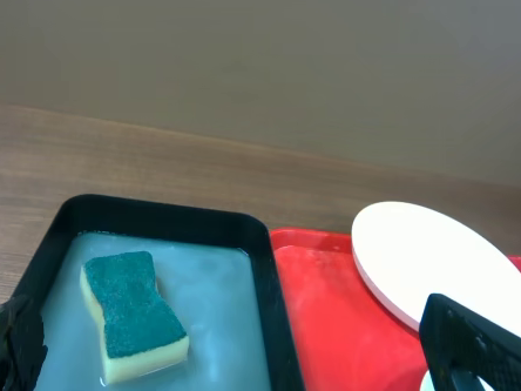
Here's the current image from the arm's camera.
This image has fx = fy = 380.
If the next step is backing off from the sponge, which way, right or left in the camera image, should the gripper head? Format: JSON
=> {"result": "right"}
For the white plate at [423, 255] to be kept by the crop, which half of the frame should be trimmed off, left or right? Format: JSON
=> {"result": "left"}
